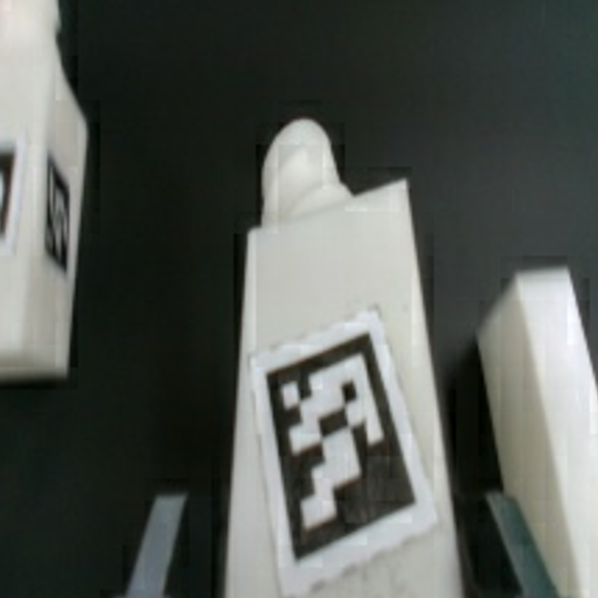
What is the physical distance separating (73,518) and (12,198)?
0.060m

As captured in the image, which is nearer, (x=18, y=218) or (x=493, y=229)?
(x=18, y=218)

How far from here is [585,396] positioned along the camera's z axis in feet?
0.462

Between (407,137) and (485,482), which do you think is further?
(407,137)

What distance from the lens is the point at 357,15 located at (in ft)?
0.691

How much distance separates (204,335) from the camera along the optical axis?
0.164 meters

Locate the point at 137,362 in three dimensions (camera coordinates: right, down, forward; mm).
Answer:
(-58, 13, 159)

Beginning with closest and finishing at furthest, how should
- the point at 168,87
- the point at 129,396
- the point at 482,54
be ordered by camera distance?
the point at 129,396
the point at 168,87
the point at 482,54

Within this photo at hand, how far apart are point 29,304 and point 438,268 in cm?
14.6

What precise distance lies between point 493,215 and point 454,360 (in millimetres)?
45

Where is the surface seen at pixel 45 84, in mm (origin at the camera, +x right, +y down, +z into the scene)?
(-83, -40, 146)

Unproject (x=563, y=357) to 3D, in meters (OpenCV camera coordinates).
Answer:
(0.086, 0.011, 0.143)

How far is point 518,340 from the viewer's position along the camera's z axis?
149 millimetres

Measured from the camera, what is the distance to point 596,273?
189 millimetres

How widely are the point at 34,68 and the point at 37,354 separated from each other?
5.4 cm

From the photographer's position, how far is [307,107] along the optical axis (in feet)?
0.636

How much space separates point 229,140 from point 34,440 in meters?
0.095

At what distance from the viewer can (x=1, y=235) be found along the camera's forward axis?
13.1 cm

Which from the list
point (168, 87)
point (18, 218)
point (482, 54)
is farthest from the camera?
point (482, 54)

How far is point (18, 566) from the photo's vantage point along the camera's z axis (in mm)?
141

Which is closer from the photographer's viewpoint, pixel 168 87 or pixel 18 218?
pixel 18 218

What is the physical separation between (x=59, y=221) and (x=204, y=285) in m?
0.050

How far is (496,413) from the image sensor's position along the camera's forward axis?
16.1 centimetres
